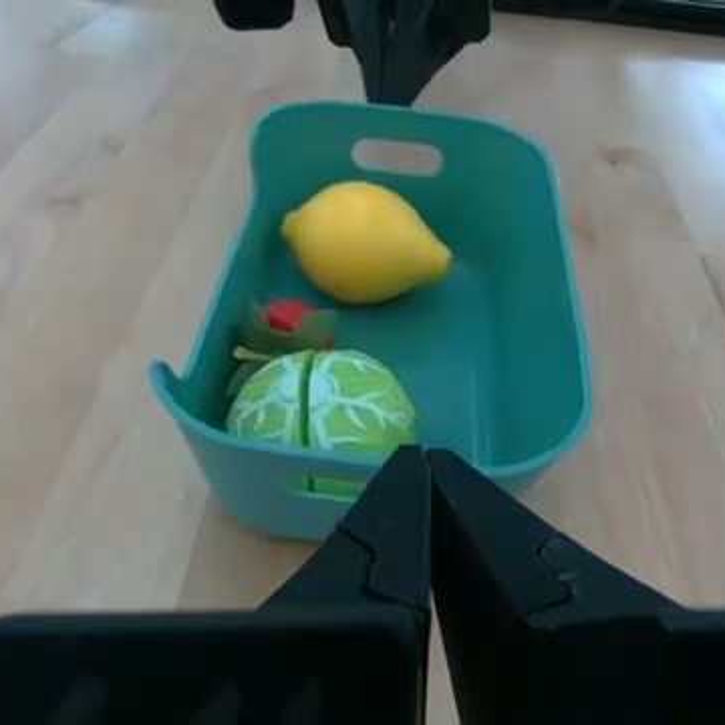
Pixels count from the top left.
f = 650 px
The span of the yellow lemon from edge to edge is 5cm.
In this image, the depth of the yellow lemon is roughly 23cm.
